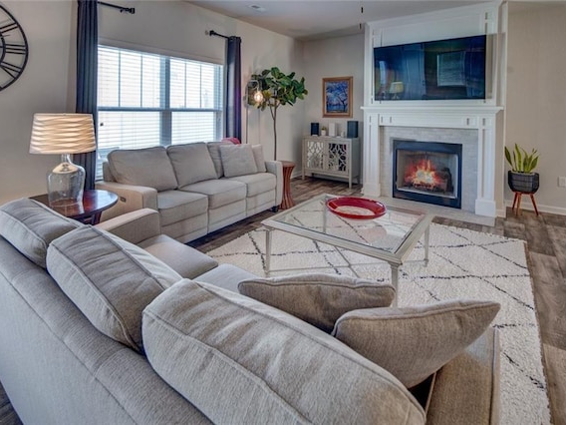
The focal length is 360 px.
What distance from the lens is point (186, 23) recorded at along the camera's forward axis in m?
4.39

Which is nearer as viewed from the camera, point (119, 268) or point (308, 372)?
point (308, 372)

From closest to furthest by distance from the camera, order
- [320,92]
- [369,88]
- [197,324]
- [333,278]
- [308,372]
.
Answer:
1. [308,372]
2. [197,324]
3. [333,278]
4. [369,88]
5. [320,92]

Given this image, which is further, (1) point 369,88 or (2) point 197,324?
(1) point 369,88

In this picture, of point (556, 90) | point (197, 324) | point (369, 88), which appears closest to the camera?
point (197, 324)

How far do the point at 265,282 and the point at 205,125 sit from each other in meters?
4.49

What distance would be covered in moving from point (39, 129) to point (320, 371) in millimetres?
2636

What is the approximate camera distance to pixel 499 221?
4306 millimetres

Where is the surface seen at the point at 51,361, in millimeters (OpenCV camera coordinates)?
(-605, 389, 957)

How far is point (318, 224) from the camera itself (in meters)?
2.77

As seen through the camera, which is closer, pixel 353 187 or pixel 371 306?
pixel 371 306

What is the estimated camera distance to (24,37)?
2942 millimetres

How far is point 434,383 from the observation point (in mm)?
841

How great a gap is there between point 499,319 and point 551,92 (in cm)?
358

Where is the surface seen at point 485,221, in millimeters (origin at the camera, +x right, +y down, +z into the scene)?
(2408, 113, 4318)

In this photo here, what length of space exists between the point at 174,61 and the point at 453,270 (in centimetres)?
385

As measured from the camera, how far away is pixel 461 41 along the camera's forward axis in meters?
4.40

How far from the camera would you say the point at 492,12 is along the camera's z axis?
4.29 m

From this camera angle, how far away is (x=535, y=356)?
1911 mm

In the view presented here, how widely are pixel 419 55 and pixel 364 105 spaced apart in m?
1.06

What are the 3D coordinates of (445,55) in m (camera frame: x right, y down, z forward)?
(2.03, -1.96, 4.54)

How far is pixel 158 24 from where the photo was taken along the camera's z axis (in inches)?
160

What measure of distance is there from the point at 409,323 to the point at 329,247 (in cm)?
273
